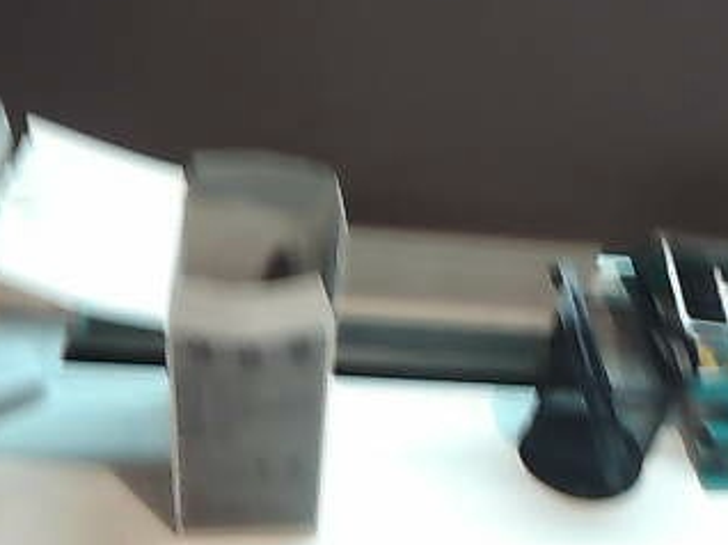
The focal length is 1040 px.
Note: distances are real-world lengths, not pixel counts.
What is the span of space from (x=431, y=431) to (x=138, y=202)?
0.249 metres

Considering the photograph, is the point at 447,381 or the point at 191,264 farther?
the point at 447,381

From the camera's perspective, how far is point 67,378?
2.199ft

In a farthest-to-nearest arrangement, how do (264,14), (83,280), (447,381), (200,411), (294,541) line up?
(447,381) > (264,14) > (294,541) > (200,411) > (83,280)

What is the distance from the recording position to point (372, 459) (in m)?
0.644

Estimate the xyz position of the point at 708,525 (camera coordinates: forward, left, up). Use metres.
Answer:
(0.630, -0.215, -0.158)

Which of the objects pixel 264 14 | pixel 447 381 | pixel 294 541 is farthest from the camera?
pixel 447 381

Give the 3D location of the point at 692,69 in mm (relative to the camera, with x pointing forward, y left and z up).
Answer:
(694, -217, 133)

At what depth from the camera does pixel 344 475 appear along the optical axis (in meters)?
0.631

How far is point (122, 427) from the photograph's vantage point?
2.108ft

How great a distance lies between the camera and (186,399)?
1.660 ft

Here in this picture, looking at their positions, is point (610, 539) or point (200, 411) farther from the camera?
point (610, 539)

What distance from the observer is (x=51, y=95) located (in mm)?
694

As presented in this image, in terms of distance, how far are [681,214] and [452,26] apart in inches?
9.33

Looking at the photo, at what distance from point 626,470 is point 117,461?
312mm

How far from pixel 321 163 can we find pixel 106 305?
29.3 centimetres

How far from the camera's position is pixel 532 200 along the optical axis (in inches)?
29.89

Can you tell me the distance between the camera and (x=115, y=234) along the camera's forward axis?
50.8cm

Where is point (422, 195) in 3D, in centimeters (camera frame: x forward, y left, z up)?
(75.3, -4.2, 5.5)

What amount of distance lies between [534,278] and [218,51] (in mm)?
281

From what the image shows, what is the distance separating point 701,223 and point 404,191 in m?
0.228

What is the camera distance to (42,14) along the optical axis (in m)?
0.659
